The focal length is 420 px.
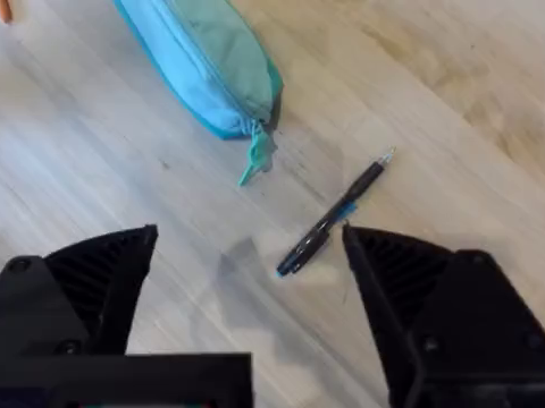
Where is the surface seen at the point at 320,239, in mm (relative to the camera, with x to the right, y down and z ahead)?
(41, 31, 364)

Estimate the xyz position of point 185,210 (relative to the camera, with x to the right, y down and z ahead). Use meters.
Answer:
(-0.081, 0.006, 0.383)

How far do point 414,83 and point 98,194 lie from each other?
307 millimetres

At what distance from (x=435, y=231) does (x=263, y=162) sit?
0.518 ft

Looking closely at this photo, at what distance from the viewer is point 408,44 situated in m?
0.370

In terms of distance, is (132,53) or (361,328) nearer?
(361,328)

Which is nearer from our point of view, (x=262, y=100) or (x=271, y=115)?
(x=262, y=100)

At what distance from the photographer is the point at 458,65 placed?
366mm

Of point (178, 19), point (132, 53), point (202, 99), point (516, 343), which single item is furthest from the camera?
point (132, 53)

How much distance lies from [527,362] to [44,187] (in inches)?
16.20

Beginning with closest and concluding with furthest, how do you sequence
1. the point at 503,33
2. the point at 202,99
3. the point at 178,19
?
the point at 178,19 < the point at 202,99 < the point at 503,33

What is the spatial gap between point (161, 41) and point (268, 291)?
0.229 meters

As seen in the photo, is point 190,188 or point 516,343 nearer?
point 516,343

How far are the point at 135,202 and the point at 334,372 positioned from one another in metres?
0.236

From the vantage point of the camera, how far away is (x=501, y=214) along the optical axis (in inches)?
14.09

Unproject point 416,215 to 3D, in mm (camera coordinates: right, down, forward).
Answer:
(122, 10, 364)

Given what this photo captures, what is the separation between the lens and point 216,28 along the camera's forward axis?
30.0cm

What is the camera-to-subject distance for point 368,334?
0.364 meters

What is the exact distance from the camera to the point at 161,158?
1.267ft

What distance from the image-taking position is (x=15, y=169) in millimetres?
400

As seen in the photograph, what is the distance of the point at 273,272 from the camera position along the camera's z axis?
37.4 centimetres

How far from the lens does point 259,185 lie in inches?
14.86

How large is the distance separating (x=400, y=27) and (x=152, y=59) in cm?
22.3
